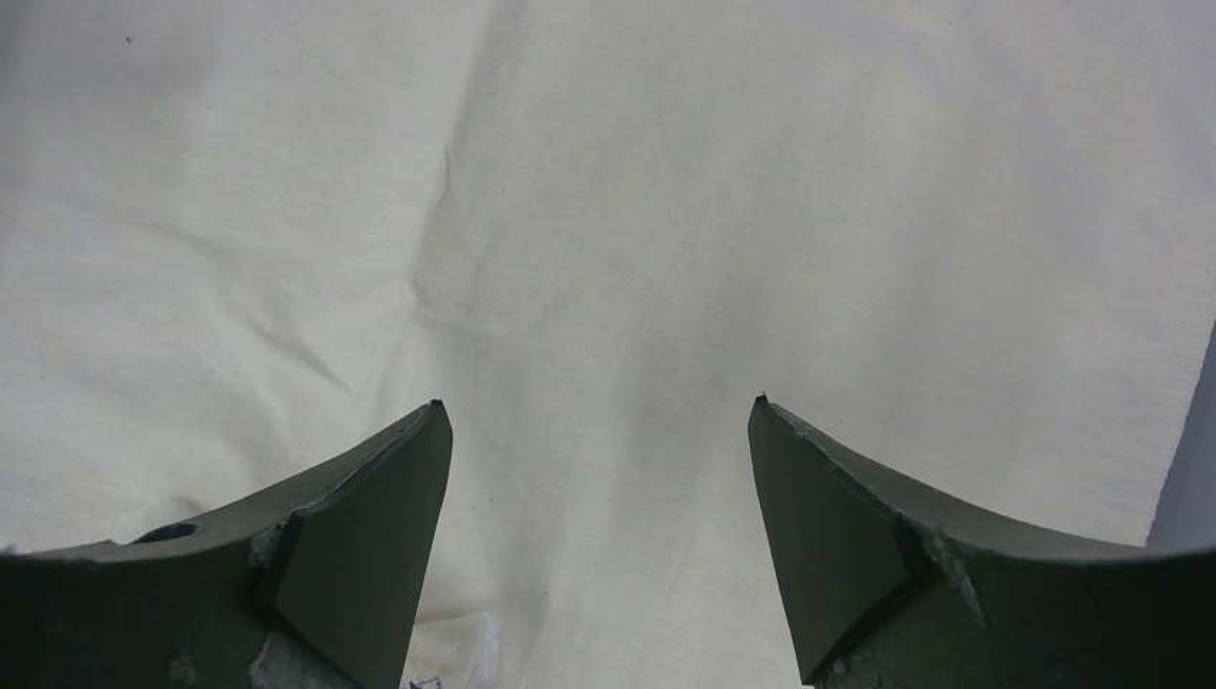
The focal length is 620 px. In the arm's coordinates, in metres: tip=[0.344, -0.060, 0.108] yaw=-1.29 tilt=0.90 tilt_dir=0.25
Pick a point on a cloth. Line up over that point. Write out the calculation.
Cloth: at (588, 216)
Where the gripper would land: (591, 391)
Gap right in the image ≈ -0.002 m
Gap up in the image ≈ 0.069 m
Image right, in the arm's axes = (cos(yaw), sin(yaw)) = (cos(-1.29), sin(-1.29)) = (0.277, -0.961)
Image up, in the arm's axes = (-sin(yaw), cos(yaw)) = (0.961, 0.277)
Move = gap right × image right + gap up × image up = -0.002 × (0.277, -0.961) + 0.069 × (0.961, 0.277) = (0.066, 0.021) m
New position = tip + move = (0.344, -0.060) + (0.066, 0.021) = (0.410, -0.039) m
Length of the move = √(0.066² + 0.021²) = 0.069 m
Already lined up (within 0.02 m)? 0.069 ≥ 0.02, so no
